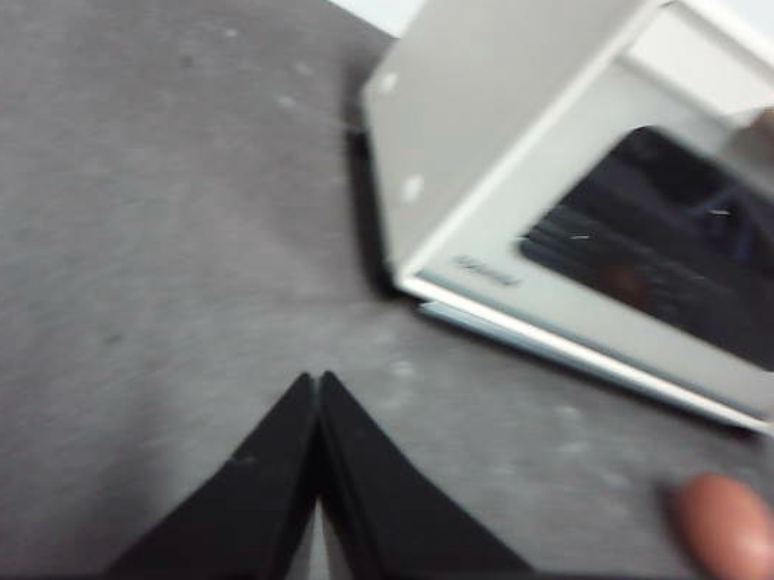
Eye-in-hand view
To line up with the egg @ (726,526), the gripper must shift right.
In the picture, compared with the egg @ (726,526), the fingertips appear higher.
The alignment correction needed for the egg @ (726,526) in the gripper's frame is 21.4 cm right and 19.8 cm down.
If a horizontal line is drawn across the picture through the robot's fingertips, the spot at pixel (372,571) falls below it.
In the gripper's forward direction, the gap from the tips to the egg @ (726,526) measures 16.8 cm.
